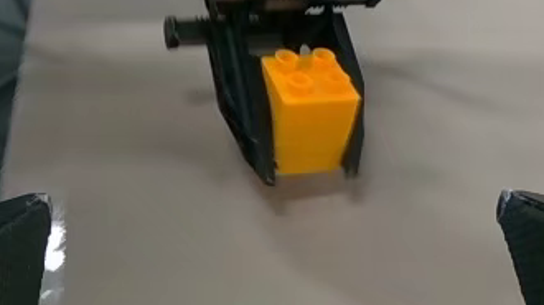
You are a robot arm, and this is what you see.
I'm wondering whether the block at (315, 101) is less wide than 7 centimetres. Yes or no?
Yes.

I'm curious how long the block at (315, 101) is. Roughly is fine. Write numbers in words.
Five centimetres.

